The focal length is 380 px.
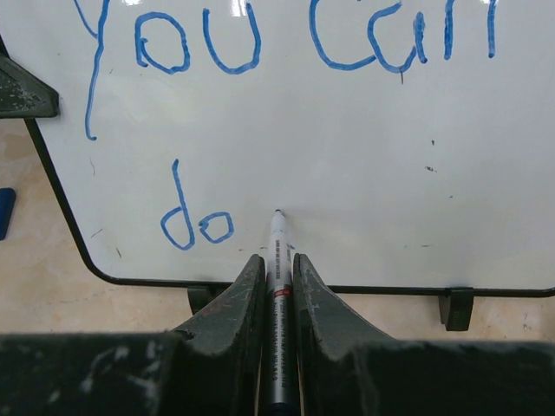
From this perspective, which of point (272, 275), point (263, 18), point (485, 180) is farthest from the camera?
point (485, 180)

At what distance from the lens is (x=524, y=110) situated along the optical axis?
6.59 inches

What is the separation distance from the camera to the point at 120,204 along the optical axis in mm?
224

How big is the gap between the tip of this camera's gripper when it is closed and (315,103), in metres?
0.08

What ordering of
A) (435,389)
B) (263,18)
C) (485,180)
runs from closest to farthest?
(435,389)
(263,18)
(485,180)

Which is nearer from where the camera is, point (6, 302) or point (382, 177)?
point (382, 177)

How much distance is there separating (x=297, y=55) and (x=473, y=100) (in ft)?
0.28

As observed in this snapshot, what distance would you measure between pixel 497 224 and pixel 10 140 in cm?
38.9

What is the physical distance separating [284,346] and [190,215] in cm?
14.3

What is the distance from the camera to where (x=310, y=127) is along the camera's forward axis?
0.19 metres

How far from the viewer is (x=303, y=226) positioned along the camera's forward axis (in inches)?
8.43

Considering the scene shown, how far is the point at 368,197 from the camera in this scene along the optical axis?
19.9cm

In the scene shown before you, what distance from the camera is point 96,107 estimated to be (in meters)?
0.20

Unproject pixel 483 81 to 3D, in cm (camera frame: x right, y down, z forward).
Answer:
(9.3, -5.7, 16.4)

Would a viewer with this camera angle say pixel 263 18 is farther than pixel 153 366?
Yes

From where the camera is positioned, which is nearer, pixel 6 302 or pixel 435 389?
pixel 435 389

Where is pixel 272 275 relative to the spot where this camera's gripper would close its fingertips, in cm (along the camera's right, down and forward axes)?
(-0.4, 0.1, -2.2)

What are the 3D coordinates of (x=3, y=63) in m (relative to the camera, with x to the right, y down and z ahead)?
(-0.130, -0.068, 0.181)

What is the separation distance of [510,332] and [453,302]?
5.3 cm

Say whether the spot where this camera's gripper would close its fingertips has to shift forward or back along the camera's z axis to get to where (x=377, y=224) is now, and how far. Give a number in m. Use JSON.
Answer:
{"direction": "forward", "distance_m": 0.057}

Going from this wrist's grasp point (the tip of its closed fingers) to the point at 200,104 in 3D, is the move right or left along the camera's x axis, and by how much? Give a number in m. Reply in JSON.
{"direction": "left", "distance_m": 0.040}

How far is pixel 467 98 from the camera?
16.8 centimetres

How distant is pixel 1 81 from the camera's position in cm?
18.4

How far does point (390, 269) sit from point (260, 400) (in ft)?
0.51

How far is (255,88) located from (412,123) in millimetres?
77

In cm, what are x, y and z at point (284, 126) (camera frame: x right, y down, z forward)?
(0.4, -4.1, 18.7)

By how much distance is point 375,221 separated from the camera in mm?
206
